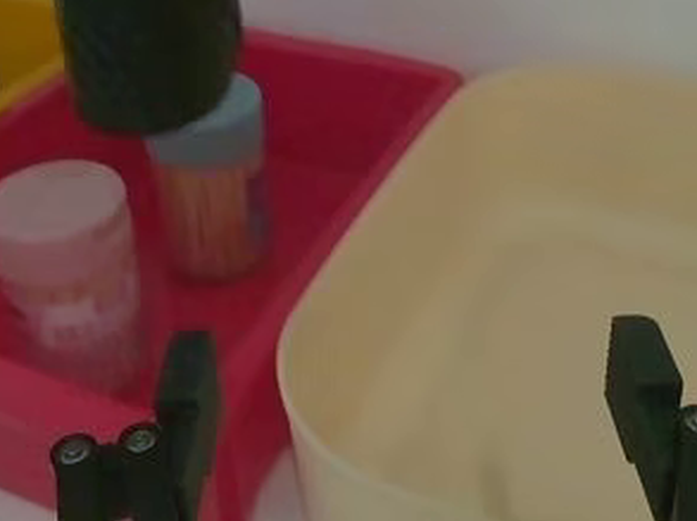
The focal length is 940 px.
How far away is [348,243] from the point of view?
0.322m

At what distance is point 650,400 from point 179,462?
0.076m

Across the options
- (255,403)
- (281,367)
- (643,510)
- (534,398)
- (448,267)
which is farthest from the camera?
(448,267)

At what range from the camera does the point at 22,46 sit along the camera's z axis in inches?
20.57

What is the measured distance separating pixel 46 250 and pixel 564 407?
0.199 m

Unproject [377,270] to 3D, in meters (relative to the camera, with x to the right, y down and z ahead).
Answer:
(0.011, 0.003, 0.350)

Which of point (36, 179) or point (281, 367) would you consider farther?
point (36, 179)

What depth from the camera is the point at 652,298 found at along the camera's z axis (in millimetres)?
412

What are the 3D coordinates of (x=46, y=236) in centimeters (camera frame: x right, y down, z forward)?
(-10.1, -0.9, 31.8)

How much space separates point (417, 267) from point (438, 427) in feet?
0.219

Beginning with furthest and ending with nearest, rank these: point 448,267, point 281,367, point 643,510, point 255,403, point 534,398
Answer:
point 448,267 → point 534,398 → point 643,510 → point 255,403 → point 281,367

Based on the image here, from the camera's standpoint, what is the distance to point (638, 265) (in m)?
0.430

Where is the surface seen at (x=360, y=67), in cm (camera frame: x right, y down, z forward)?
(0.6, -9.3, 44.5)

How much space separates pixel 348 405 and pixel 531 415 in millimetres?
71

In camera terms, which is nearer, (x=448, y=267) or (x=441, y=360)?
(x=441, y=360)

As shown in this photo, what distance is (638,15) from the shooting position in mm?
410

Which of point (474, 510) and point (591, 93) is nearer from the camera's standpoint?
point (474, 510)

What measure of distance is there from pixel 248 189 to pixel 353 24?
12.1cm

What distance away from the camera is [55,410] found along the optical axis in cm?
27.9

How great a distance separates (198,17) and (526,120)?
22.9 cm

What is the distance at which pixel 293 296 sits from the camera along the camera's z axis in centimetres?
30.7

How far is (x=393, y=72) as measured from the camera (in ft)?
1.438

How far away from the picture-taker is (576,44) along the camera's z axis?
1.408 feet
